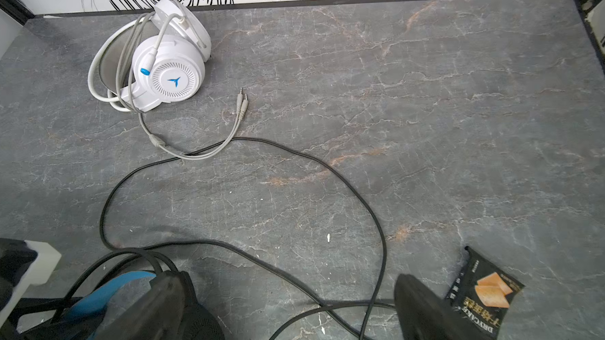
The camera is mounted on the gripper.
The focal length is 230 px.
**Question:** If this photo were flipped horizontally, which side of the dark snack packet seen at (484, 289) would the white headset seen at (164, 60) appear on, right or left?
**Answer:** Right.

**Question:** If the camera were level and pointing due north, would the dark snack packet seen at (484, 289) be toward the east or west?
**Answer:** East.

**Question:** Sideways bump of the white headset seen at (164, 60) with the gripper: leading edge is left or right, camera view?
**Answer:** Left.

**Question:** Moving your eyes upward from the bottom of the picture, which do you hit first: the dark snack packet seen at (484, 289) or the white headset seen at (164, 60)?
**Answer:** The dark snack packet.

